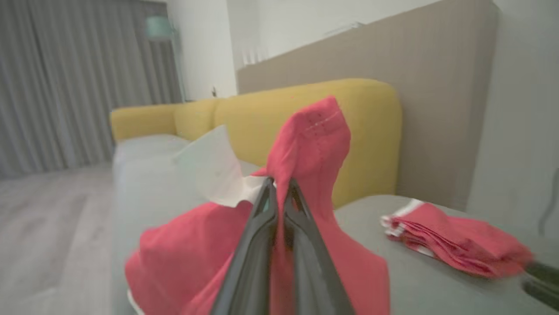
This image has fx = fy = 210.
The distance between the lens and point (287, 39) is 1.5 meters.
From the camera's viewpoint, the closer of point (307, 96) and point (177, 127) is point (307, 96).
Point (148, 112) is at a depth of 2.2 meters.
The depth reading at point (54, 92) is 2.3 meters.
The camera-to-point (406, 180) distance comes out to 0.8 meters.
